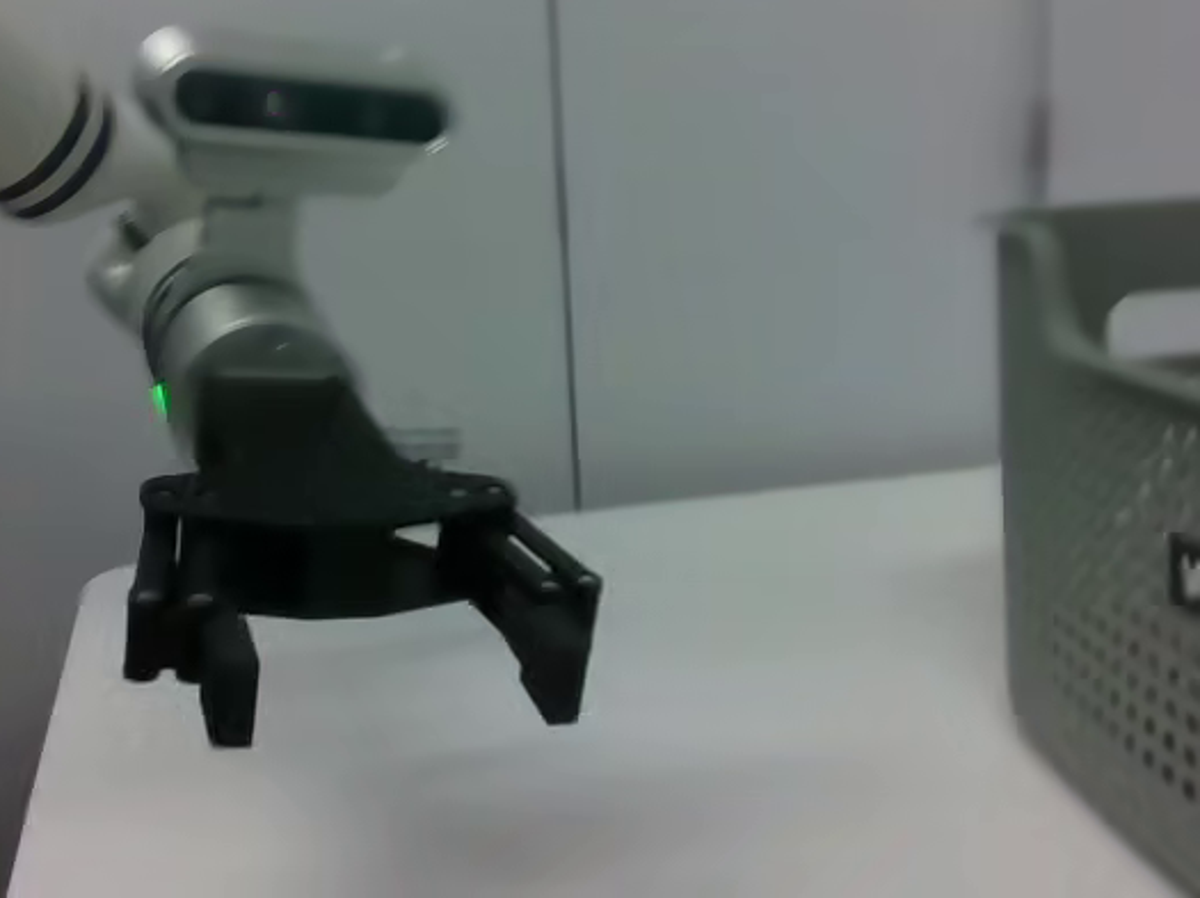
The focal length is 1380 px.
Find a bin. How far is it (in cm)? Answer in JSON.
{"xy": [1109, 558], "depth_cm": 44.1}
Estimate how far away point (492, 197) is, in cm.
86.2
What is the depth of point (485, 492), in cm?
42.1
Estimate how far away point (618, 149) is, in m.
0.861
